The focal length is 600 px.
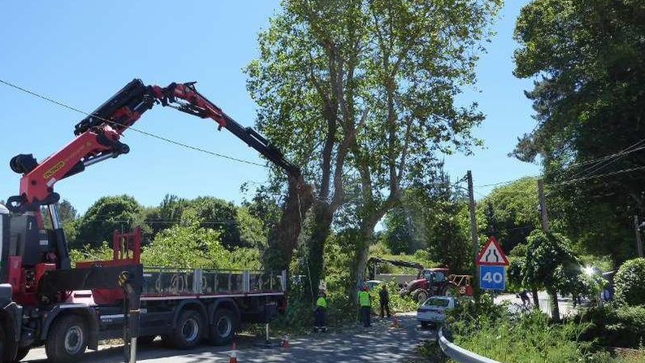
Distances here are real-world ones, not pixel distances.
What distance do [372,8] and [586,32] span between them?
45.6 ft

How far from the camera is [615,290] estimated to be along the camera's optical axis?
1844 centimetres

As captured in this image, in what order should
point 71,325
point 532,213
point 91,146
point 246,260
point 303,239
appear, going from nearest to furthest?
point 71,325
point 91,146
point 303,239
point 246,260
point 532,213

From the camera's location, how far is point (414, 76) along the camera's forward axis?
92.1ft

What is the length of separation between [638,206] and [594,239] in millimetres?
3649

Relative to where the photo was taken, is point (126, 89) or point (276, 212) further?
point (276, 212)

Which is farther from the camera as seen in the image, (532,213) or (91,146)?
(532,213)

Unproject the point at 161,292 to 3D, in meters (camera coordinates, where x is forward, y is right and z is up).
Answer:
(15.24, -4.12, -2.84)

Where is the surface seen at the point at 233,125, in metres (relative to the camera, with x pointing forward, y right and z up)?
(21.52, -3.20, 2.01)

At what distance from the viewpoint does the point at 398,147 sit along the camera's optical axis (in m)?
28.0

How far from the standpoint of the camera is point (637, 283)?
1755 cm

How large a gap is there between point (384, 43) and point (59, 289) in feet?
64.1

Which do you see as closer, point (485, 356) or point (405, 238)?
point (485, 356)

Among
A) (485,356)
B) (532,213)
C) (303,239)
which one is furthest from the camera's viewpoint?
(532,213)

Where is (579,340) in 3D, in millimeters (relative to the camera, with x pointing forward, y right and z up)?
(12980, 5525, -3419)

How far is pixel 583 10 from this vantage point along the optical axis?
32.6 metres

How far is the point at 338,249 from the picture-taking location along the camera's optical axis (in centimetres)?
3031

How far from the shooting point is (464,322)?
1215 cm

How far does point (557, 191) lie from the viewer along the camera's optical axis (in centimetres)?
3814

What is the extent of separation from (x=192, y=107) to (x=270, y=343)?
8.21m

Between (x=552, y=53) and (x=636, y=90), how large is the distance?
4884 millimetres

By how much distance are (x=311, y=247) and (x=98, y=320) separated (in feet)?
47.5

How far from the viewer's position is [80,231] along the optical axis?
254 feet
